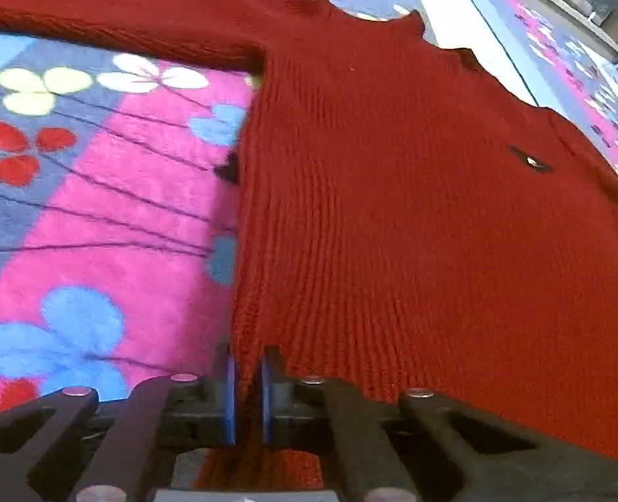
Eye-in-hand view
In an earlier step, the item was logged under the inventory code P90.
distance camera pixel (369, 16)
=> approx. 25.3in
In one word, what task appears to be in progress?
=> Folding
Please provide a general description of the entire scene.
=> A red ribbed knit garment is spread out on a pink and blue cloth with a floral pattern. The dark fingers of a gripper are visible at the bottom of the view, at the edge of the garment. A small dark patch with a lighter mark can be seen on the right side of the garment.
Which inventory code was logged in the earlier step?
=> The inventory code logged was P90.
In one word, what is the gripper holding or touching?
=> Garment
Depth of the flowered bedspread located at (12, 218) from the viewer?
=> approx. 8.7in
